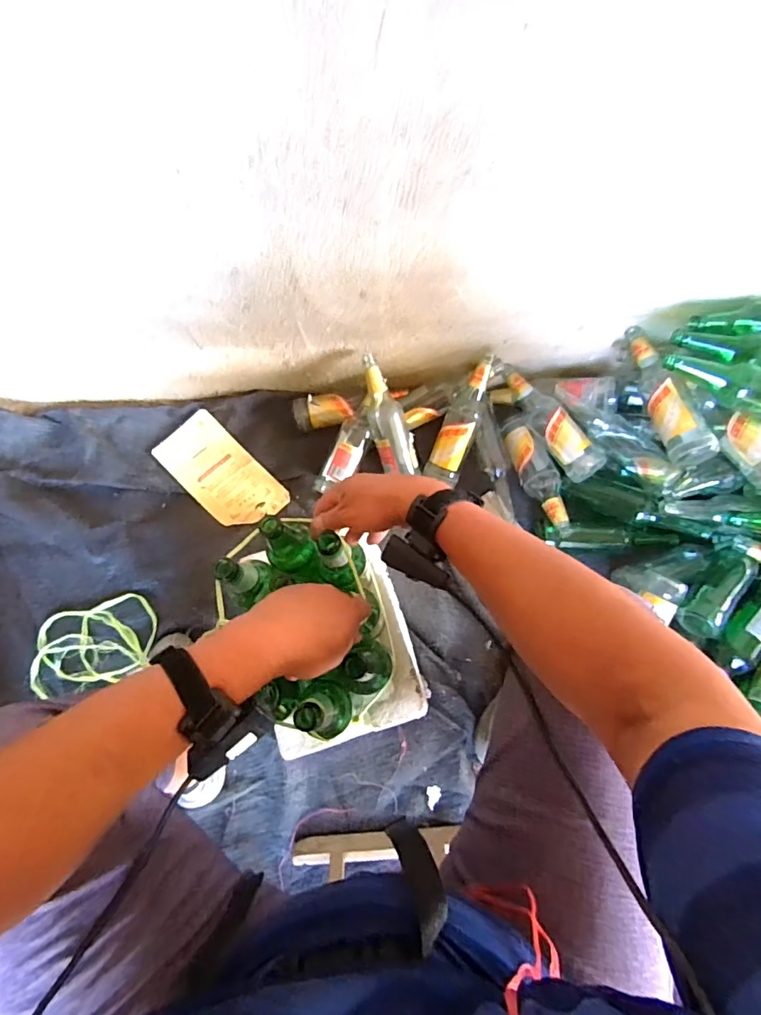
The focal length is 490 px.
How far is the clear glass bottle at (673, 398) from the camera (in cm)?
82.2
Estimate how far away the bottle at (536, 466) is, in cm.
93.6
